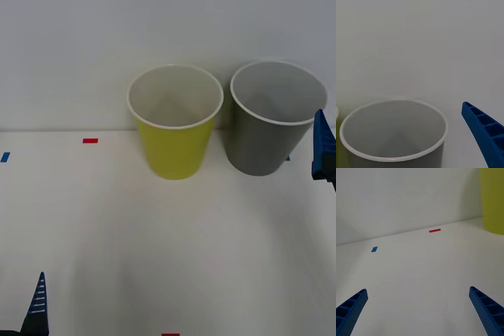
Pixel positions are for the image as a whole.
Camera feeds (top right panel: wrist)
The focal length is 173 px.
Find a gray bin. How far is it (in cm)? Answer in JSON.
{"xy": [394, 163], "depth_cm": 24.3}
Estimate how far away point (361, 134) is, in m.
0.390
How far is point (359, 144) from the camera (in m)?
0.377
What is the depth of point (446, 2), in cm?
38.3
